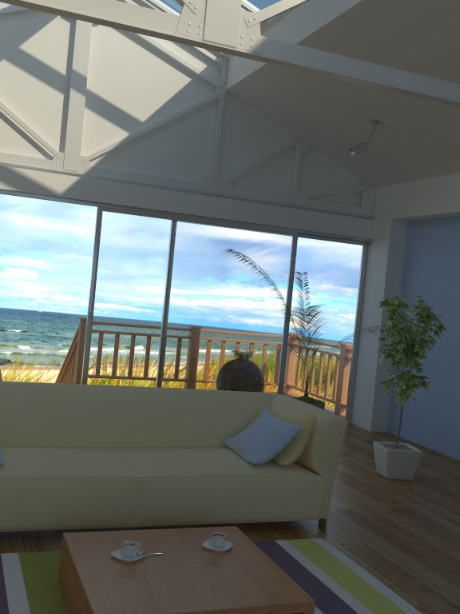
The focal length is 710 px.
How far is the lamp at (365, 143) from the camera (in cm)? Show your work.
Edge pixels: (380, 121), (352, 156)
Real span ≈ 38.2 cm
Span in the image = √((380 − 352)² + (156 − 121)²) = 45 px
Depth = focal length × real span ÷ span in the image = 710 × 38.2 ÷ 45 = 602.7 cm
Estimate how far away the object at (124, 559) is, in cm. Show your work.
Edge pixels: (110, 553), (146, 555)
Real span ≈ 14.5 cm
Span in the image = √((146 − 110)² + (555 − 553)²) = 36 px
Depth = focal length × real span ÷ span in the image = 710 × 14.5 ÷ 36 = 286.0 cm
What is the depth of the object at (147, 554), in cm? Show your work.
Edge pixels: (136, 553), (162, 553)
Real span ≈ 10.6 cm
Span in the image = 162 − 136 = 26 px
Depth = focal length × real span ÷ span in the image = 710 × 10.6 ÷ 26 = 289.5 cm
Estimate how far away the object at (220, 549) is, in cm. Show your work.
Edge pixels: (202, 543), (231, 547)
Real span ≈ 12.7 cm
Span in the image = √((231 − 202)² + (547 − 543)²) = 29 px
Depth = focal length × real span ÷ span in the image = 710 × 12.7 ÷ 29 = 310.9 cm
